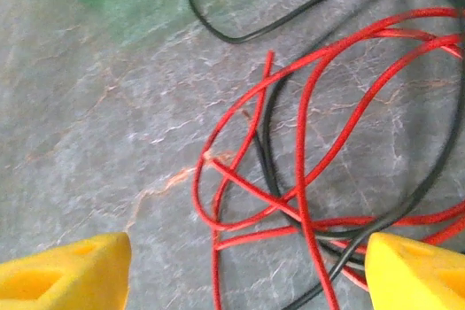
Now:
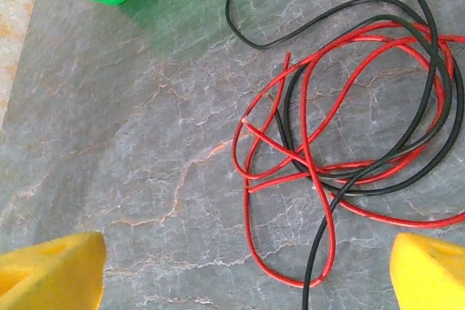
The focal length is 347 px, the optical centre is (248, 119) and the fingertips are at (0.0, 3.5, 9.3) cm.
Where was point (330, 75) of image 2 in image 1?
[332, 84]
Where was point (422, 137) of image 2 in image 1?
out of view
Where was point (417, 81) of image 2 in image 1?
out of view
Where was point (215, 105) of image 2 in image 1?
[175, 118]
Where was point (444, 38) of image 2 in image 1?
out of view
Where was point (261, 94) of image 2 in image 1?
[234, 109]
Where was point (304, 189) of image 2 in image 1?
[296, 247]
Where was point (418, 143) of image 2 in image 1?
out of view
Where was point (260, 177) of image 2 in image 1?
[234, 228]
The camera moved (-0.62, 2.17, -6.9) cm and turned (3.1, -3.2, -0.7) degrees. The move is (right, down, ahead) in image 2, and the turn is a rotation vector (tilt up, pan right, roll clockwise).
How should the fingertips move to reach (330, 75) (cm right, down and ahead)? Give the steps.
In image 1: (332, 84)
Lens distortion: small
With the camera's turn undone = (332, 84) rotated by (-3.1, 3.2, 0.7) degrees = (353, 104)
Parallax in y = 104 − 75 = 29 px
Pixels from centre = 104 − 119 = -15 px
Depth = (focal length × move down − pixels from centre × move ahead) ÷ parallax = (347 × 2.17 − (-15) × (-6.9)) ÷ 29 = (752.99 − 103.5) ÷ 29 = 649.49 ÷ 29 = 22.4 cm
Right of the camera = (x − centre x) × depth ÷ focal length = (330 − 248) × 22.4 ÷ 347 = 5.3 cm
Down from the camera = (y − centre y) × depth ÷ focal length = (75 − 119) × 22.4 ÷ 347 = -2.8 cm
Offset = (right, down, depth) − fingertips = (5.3, -2.8, 22.4) − (0.0, 3.5, 9.3) = (5.3, -6.3, 13.1) cm
Between the fingers? no
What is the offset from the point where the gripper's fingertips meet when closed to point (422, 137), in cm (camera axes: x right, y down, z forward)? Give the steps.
In image 1: out of view, so can't triangulate
Depth ≈ 17.4 cm
Right of the camera = (x − centre x) × depth ÷ focal length = (422 − 248) × 17.4 ÷ 347 = 8.7 cm
Down from the camera = (y − centre y) × depth ÷ focal length = (137 − 119) × 17.4 ÷ 347 = 0.9 cm
Offset = (right, down, depth) − fingertips = (8.7, 0.9, 17.4) − (0.0, 3.5, 9.3) = (8.7, -2.6, 8.1) cm
Between the fingers? no
